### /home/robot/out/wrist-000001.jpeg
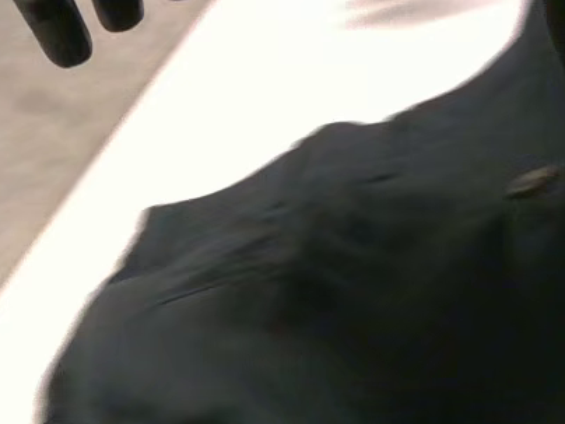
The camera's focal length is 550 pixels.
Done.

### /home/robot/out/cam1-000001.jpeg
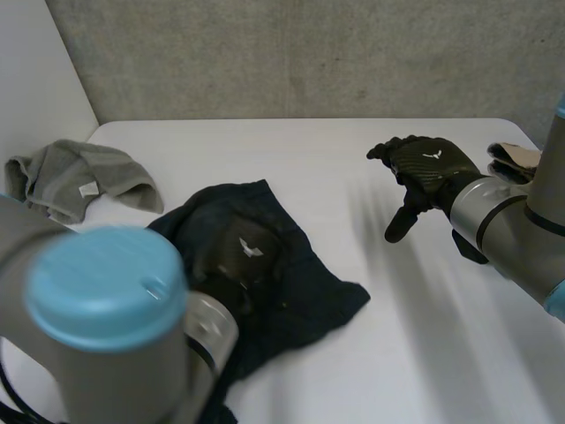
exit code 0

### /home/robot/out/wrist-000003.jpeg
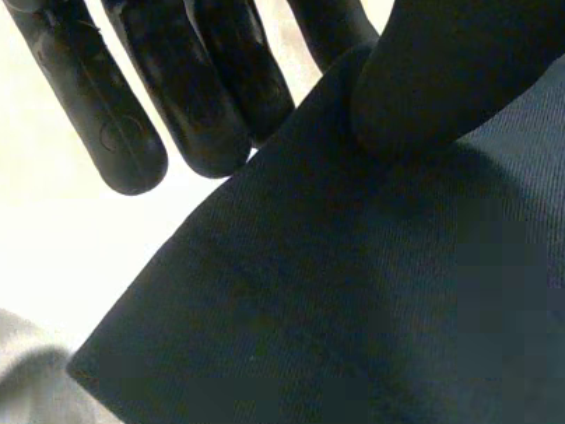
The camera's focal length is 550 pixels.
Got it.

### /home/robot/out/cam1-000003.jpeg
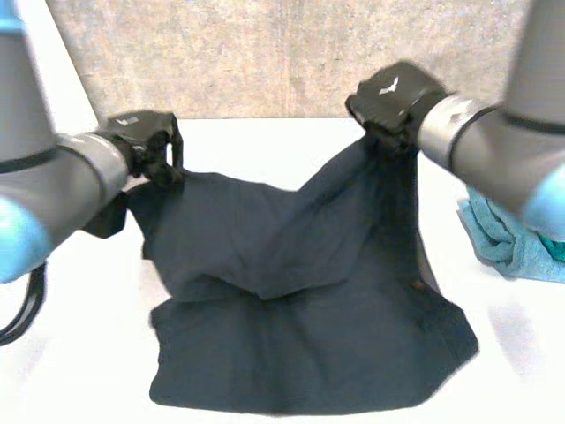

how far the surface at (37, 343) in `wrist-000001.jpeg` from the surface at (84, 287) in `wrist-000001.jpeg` 70 millimetres
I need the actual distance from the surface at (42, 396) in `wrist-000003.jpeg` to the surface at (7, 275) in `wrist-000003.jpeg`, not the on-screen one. 248 millimetres
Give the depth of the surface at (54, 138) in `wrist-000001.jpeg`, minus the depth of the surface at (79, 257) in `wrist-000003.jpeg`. 154 millimetres
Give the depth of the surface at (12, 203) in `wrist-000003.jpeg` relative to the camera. 664 millimetres
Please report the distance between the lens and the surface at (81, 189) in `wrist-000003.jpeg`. 679 millimetres
